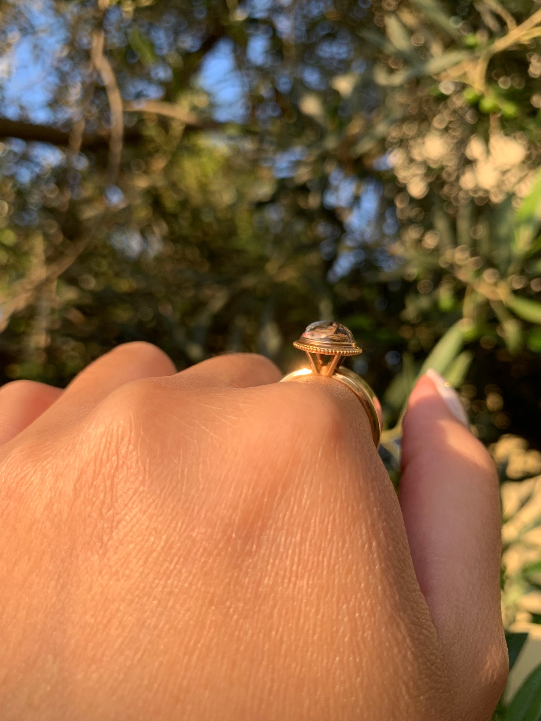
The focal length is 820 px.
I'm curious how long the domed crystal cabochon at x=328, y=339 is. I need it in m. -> 0.011 meters.
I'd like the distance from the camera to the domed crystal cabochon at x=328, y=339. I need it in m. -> 0.149 meters.
